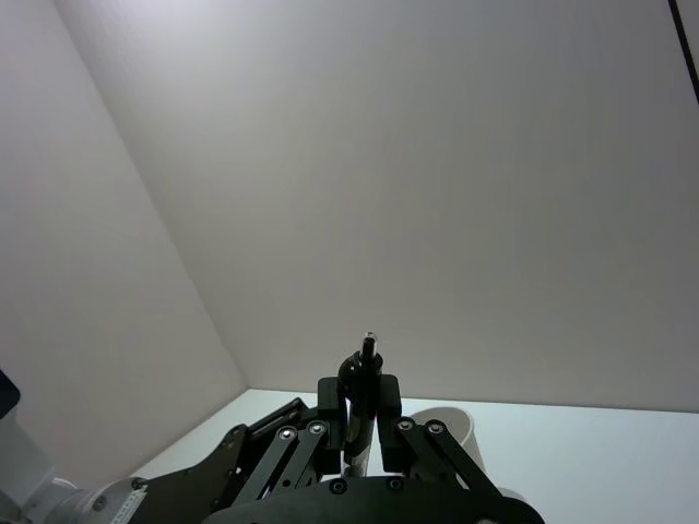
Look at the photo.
### What's the camera's distance to the surface at (x=257, y=45)? No need to be exact. Tell me briefly.
Close to 593 mm.

### is the surface at (x=399, y=183) closer than 1000 mm to the camera
Reply YES or NO.
YES

### what depth is the surface at (x=674, y=310) at
No need to be exact. Tell me briefly.
I'd estimate 405 mm.

### How far off is the surface at (x=543, y=47) from whoever took this picture? No need to be exact. Tell me briefly.
Close to 385 mm.

### Which is closer to the camera if you compare the surface at (x=618, y=368) and the surface at (x=48, y=373)? Tell me briefly.
The surface at (x=618, y=368) is closest.

